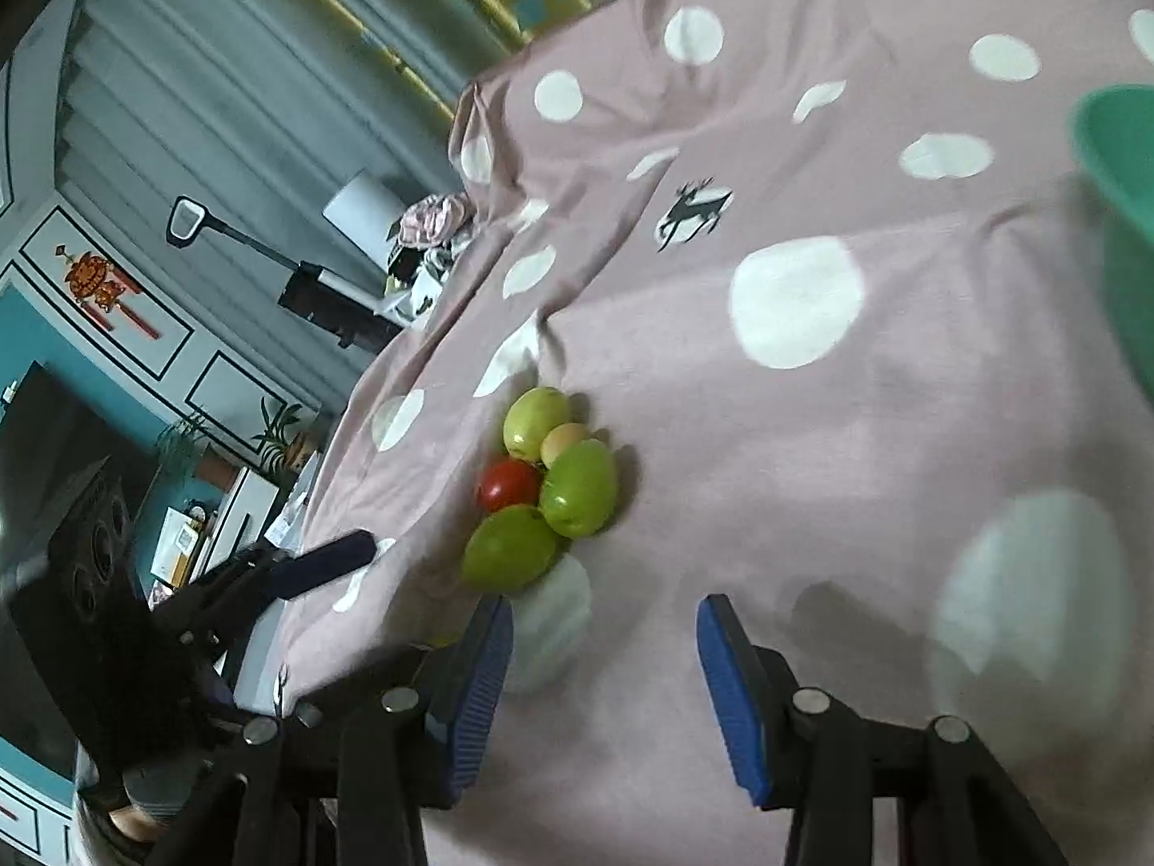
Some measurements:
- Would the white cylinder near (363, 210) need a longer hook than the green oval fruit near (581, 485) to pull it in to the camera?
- Yes.
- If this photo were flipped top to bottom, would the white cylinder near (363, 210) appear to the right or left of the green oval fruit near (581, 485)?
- Left.
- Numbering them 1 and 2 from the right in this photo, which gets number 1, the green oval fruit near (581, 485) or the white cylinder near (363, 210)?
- The green oval fruit.
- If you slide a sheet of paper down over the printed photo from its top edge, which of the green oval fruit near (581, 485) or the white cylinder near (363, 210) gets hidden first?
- The white cylinder.
